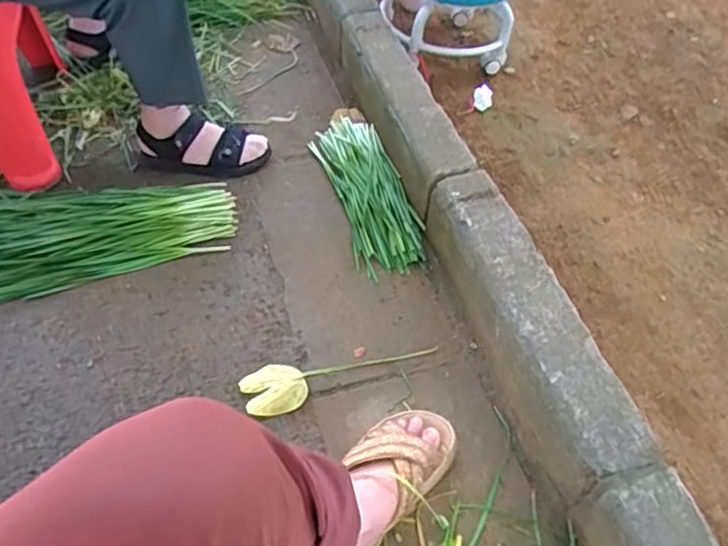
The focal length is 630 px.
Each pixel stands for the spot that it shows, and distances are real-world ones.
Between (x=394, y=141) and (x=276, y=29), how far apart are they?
504 mm

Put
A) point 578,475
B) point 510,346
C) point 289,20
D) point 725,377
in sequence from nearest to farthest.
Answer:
point 578,475, point 510,346, point 725,377, point 289,20

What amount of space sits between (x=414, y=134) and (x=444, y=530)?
2.045 ft

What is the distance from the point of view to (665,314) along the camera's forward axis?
97.0cm

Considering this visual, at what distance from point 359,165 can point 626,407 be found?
603 millimetres

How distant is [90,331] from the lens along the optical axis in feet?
2.949

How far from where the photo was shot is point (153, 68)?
996mm

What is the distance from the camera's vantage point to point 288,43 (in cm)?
138.5

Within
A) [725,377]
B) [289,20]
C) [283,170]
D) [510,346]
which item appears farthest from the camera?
[289,20]

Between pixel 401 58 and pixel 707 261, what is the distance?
631 millimetres

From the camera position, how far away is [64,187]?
108.9cm

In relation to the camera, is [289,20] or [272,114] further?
[289,20]

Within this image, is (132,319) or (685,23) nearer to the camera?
(132,319)

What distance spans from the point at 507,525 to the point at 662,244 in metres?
0.572

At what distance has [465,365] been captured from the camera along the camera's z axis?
0.897 m

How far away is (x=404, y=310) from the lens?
955 millimetres

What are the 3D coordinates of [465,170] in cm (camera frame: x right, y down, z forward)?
(15.6, -15.8, 96.6)

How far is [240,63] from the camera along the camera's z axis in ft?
4.362

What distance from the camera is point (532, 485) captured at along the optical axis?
789 millimetres

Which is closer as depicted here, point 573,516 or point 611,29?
point 573,516

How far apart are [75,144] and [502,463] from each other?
934 mm

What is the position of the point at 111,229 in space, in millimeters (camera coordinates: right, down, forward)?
(-396, -68, 983)

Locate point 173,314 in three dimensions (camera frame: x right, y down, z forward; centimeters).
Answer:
(-28.1, 6.1, 92.4)
